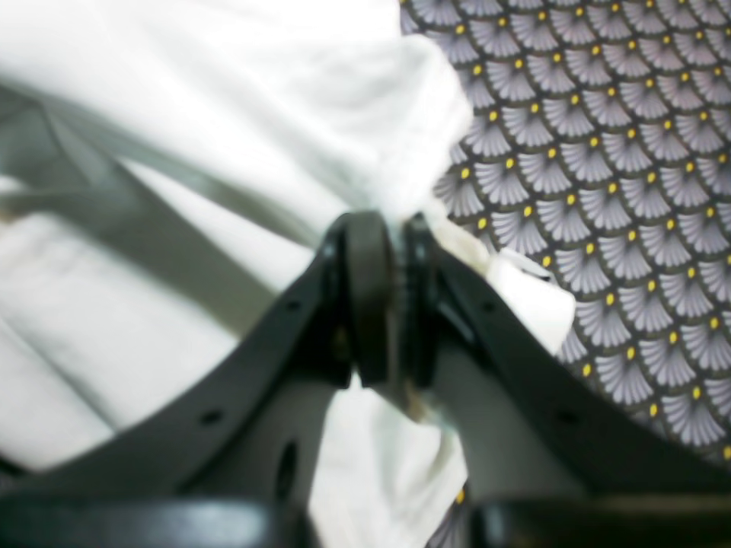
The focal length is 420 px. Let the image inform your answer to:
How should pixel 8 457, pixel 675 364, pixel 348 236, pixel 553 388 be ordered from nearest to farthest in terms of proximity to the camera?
pixel 553 388
pixel 348 236
pixel 8 457
pixel 675 364

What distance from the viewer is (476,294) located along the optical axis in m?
0.085

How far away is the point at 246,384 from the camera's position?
0.065m

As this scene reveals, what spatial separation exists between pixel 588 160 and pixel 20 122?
0.264 meters

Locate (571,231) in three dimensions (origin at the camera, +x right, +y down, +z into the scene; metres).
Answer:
(0.109, -0.022, 0.213)

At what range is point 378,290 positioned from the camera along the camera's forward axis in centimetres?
9.3

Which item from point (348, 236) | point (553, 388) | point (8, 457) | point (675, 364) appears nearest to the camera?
point (553, 388)

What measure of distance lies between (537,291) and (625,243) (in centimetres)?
6.6

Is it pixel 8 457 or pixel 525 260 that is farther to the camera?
pixel 525 260

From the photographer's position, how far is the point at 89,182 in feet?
0.564

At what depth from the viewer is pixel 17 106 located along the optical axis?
172 mm

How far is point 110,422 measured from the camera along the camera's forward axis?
0.160m

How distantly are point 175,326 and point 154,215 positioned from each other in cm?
4.5

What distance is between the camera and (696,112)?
0.783 feet

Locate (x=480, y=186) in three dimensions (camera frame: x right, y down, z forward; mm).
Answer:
(60, -45, 212)

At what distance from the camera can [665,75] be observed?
0.243 metres

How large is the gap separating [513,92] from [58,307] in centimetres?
23.7

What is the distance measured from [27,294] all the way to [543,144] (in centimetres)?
24.5

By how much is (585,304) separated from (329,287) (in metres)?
0.164

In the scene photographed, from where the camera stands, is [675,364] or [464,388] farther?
[675,364]

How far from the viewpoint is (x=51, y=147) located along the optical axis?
172 millimetres

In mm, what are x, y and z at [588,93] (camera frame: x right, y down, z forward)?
(130, -105, 234)
